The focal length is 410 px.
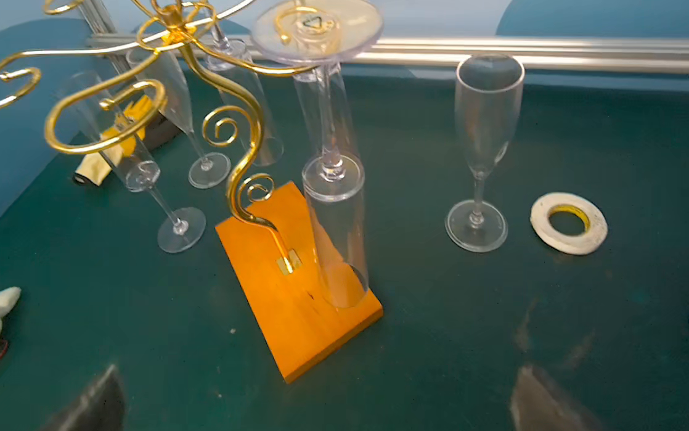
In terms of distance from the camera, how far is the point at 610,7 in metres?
0.54

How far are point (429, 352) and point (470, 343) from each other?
4.1cm

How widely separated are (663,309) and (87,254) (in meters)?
0.69

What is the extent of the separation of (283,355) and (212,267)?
0.16 meters

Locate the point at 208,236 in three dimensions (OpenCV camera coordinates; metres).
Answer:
(-0.189, 0.023, 0.567)

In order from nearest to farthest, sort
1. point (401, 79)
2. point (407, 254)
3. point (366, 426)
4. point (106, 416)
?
point (106, 416)
point (366, 426)
point (407, 254)
point (401, 79)

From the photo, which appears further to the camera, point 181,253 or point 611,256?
point 181,253

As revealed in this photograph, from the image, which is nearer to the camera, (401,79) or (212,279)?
(212,279)

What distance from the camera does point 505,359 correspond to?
0.43 metres

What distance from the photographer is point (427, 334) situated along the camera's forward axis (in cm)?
45.3

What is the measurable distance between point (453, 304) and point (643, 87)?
0.41 meters

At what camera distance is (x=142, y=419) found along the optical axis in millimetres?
447

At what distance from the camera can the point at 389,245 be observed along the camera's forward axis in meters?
0.52

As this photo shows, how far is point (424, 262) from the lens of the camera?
1.632 feet

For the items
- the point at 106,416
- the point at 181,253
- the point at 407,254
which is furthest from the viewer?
the point at 181,253

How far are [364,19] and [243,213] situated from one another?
0.814ft

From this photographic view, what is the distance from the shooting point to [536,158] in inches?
21.85

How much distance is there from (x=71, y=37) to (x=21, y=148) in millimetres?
233

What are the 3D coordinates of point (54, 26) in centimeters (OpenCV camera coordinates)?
(-57.6, -35.0, 73.2)

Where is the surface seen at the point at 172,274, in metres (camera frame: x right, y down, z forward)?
(-0.226, 0.068, 0.541)

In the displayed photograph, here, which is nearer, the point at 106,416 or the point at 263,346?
the point at 106,416

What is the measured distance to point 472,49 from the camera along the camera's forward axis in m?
0.59

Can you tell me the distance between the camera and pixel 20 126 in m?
0.71
